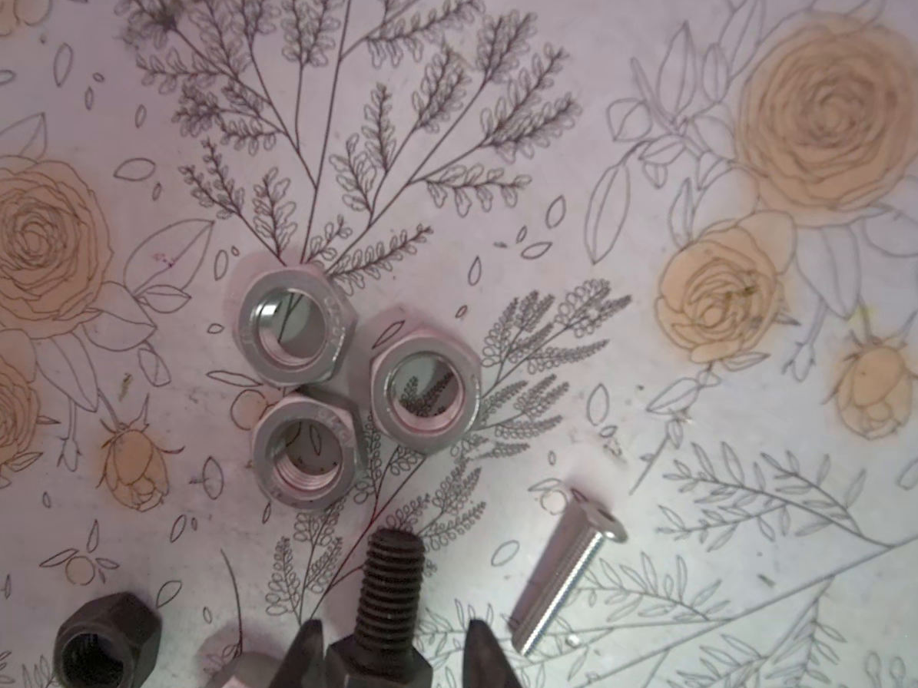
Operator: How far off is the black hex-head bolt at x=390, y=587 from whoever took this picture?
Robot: In camera coordinates, the black hex-head bolt at x=390, y=587 has a depth of 4.4 inches.
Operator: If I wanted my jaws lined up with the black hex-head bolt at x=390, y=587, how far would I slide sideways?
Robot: The arm's lateral step to align the jaws with the black hex-head bolt at x=390, y=587 is 0.1 inches to the left.
